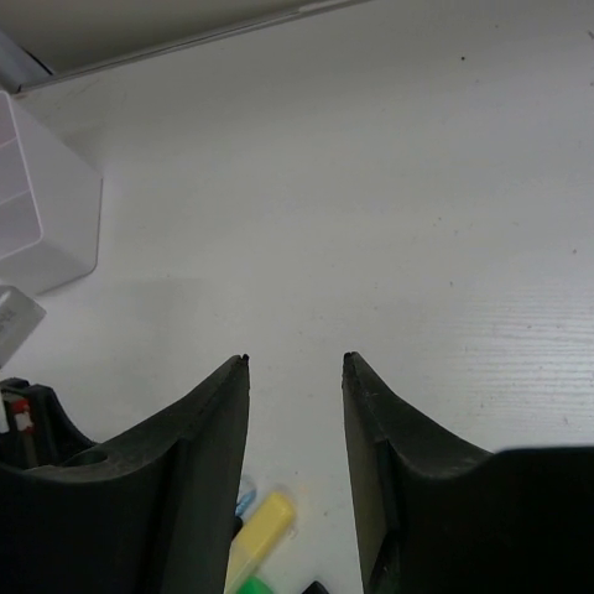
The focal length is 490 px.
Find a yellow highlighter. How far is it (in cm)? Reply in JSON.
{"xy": [265, 529], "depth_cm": 33.4}
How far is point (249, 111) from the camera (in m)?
0.538
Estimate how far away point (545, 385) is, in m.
0.317
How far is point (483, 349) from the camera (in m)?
0.341
